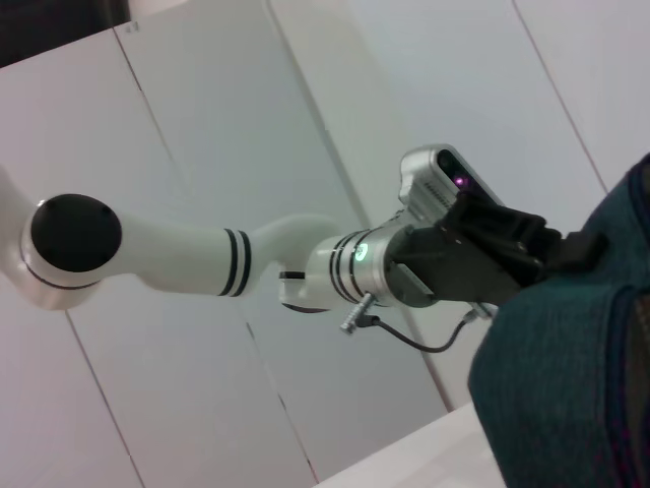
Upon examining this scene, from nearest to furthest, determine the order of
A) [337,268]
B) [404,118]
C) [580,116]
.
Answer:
[337,268], [580,116], [404,118]

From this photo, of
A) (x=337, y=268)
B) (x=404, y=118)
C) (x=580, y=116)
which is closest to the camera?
(x=337, y=268)

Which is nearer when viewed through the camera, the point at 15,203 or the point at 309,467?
the point at 15,203

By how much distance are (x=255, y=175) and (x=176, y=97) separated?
0.932 feet

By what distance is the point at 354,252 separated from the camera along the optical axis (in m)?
0.440

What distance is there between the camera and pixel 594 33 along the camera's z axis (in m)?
0.658

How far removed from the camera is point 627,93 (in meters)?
0.652

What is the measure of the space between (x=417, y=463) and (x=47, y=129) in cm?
128.1

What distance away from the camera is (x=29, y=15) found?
168.01 inches

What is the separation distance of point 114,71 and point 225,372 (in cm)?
81.1

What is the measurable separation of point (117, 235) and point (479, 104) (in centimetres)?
60.0

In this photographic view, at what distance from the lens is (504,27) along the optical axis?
0.780 m

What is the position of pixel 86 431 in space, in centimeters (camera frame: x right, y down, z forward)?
(-57.9, 43.7, 146.8)

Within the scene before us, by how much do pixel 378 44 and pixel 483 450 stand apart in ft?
2.371

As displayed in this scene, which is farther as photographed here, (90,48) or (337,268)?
(90,48)

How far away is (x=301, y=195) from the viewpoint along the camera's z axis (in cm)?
157.9

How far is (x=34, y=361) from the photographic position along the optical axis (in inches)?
58.15

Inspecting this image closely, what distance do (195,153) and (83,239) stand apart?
1.160 m

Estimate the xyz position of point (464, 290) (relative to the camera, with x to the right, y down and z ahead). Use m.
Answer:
(0.078, 0.026, 0.362)

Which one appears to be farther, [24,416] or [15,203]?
[24,416]

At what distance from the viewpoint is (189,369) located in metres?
1.513

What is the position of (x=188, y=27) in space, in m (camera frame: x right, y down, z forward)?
(-0.371, -0.567, 1.607)

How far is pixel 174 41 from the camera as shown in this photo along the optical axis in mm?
1599
